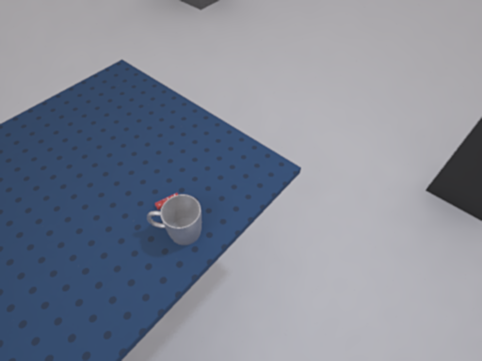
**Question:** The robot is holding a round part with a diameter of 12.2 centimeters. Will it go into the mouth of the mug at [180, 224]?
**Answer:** no

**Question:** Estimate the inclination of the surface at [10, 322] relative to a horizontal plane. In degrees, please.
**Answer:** 0°

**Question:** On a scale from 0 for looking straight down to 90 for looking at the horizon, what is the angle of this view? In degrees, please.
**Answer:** 37°

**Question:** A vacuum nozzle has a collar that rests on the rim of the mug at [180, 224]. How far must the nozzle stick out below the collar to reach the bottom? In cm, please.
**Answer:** 9.1 centimeters

